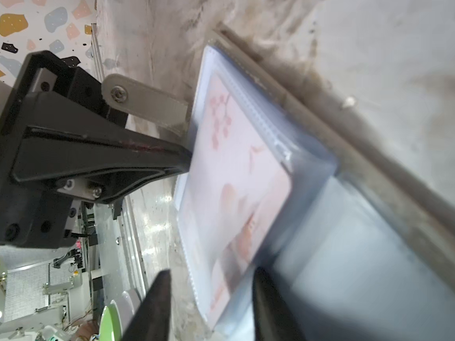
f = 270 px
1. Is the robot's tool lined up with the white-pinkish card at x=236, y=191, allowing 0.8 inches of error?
nope
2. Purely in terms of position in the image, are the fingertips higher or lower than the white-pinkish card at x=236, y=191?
lower
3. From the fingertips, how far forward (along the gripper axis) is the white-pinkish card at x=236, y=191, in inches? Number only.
0.3
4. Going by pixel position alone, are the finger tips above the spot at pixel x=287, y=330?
yep
